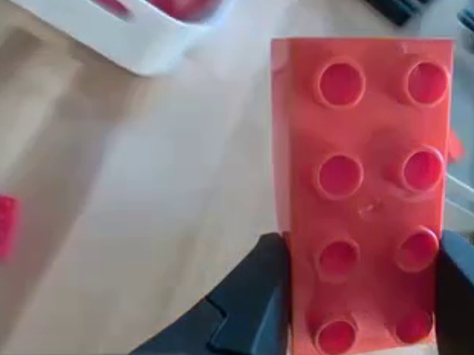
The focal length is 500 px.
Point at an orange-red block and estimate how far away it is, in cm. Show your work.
Pixel: (363, 214)
Endpoints: (363, 39), (363, 352)
Size in the image = 352 - 39 = 313 px
Physical size ≈ 6.1 cm
Distance = focal length · physical size / size in the image = 500 · 6.1 / 313 = 9.7 cm
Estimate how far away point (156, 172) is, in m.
0.321
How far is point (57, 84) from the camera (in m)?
0.302
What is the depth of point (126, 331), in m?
0.283
